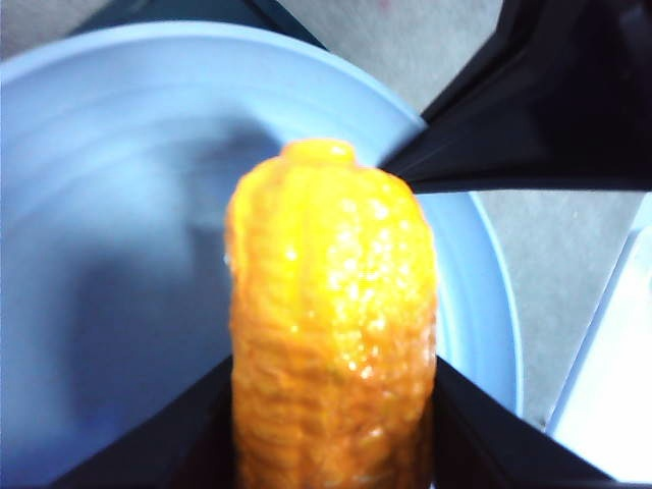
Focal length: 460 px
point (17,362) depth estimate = 0.127 metres
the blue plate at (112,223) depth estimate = 0.144 metres
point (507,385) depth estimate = 0.172 metres
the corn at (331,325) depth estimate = 0.078 metres
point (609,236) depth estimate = 0.356 metres
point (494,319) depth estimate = 0.179 metres
